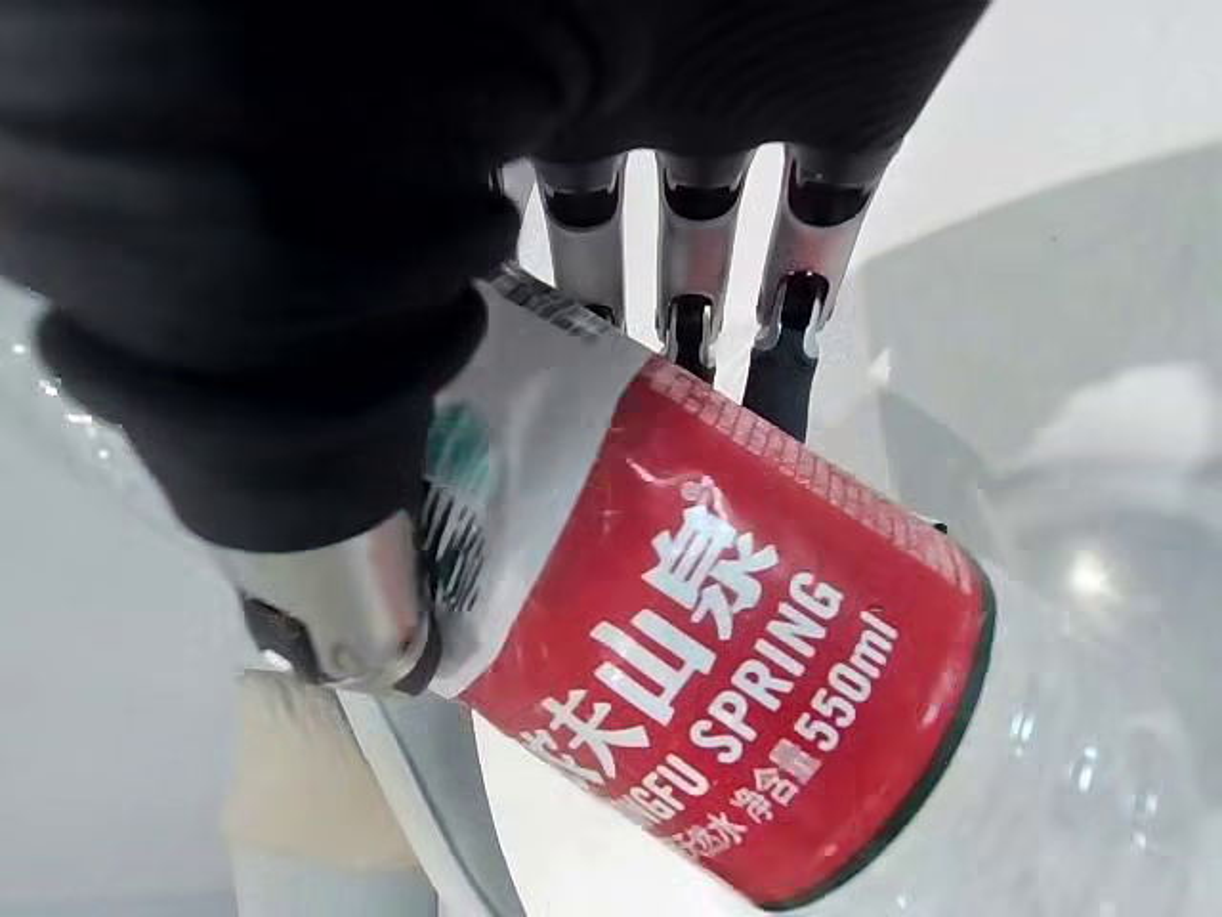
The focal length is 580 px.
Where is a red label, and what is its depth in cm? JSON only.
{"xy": [739, 654], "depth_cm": 7.0}
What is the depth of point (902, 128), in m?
0.066
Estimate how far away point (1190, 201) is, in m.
0.112
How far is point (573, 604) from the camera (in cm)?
7.2
